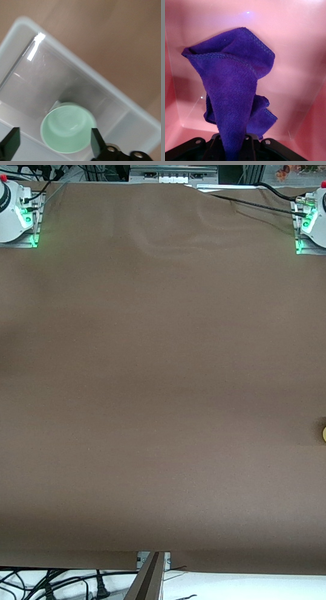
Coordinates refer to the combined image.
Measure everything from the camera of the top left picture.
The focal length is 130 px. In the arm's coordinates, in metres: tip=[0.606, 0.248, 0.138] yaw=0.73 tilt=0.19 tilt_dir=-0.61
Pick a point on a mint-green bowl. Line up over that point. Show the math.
Mint-green bowl: pixel (67, 127)
Going straight down, the gripper lands at: (56, 91)
Error right in the image ≈ 0.025 m
Error up in the image ≈ -0.101 m
Image right, in the arm's axes = (cos(yaw), sin(yaw)) = (cos(0.73), sin(0.73)) = (0.745, 0.667)
Image up, in the arm's axes = (-sin(yaw), cos(yaw)) = (-0.667, 0.745)
Move = error right × image right + error up × image up = 0.025 × (0.745, 0.667) + (-0.101) × (-0.667, 0.745) = (0.086, -0.059) m
New position = tip + move = (0.606, 0.248) + (0.086, -0.059) = (0.692, 0.189) m
Length of the move = √(0.086² + (-0.059)²) = 0.104 m
Lined up to begin with (within 0.02 m)? 0.104 ≥ 0.02, so no
